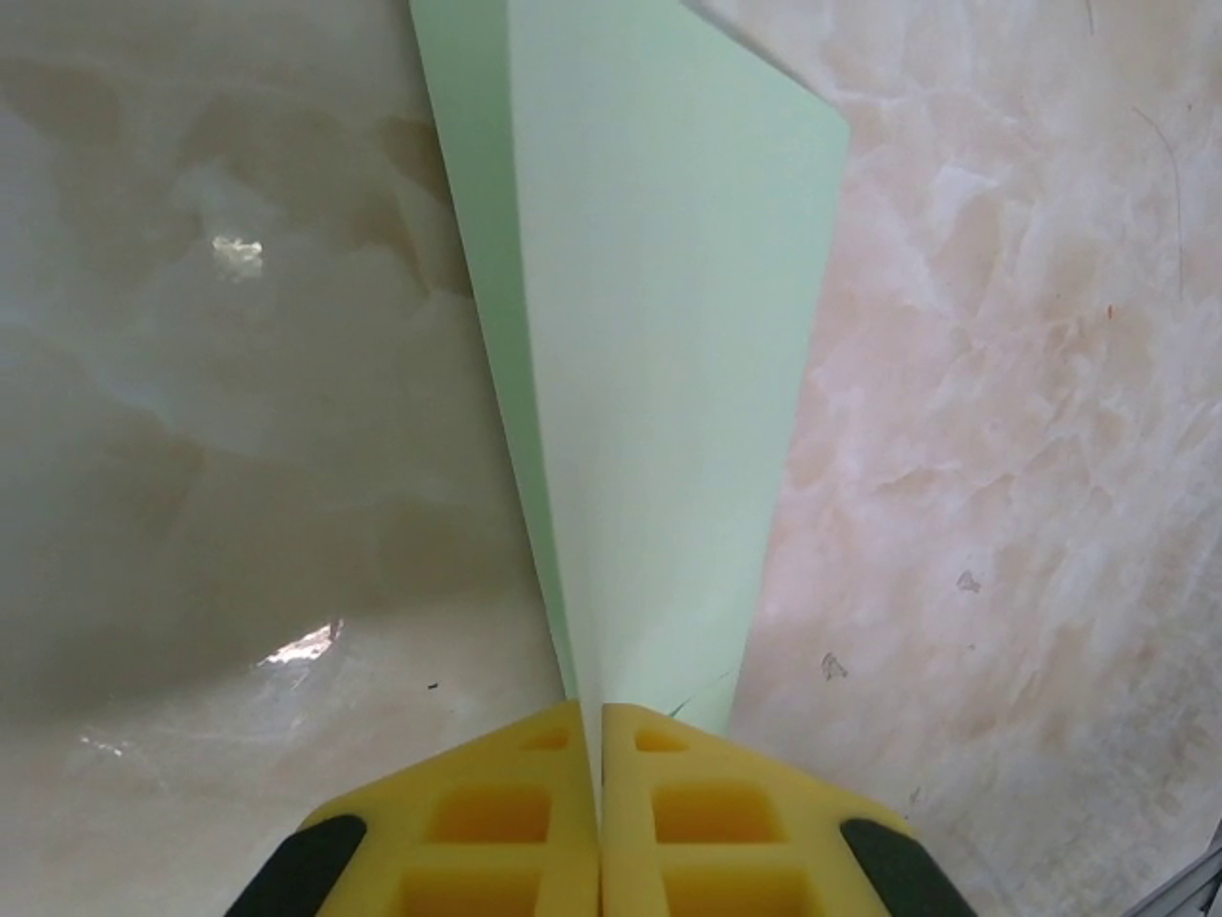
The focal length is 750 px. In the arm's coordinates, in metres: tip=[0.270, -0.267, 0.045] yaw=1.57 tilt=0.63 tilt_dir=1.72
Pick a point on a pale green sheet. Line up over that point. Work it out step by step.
Pale green sheet: pixel (673, 167)
Where the gripper would land: (484, 623)
Error right in the picture ~ 0.033 m
Error up in the picture ~ 0.067 m
Picture right, in the arm's axes = (cos(yaw), sin(yaw)) = (cos(1.57), sin(1.57)) = (0.001, 1.000)
Picture up, in the arm's axes = (-sin(yaw), cos(yaw)) = (-1.000, 0.001)
Move = error right * picture right + error up * picture up = 0.033 * (0.001, 1.000) + 0.067 * (-1.000, 0.001) = (-0.067, 0.033) m
Target = tip + move = (0.270, -0.267) + (-0.067, 0.033) = (0.203, -0.234) m
Distance to move = sqrt((-0.067)**2 + 0.033**2) = 0.075 m
Already lined up (within 0.02 m)? 0.075 >= 0.02, so no
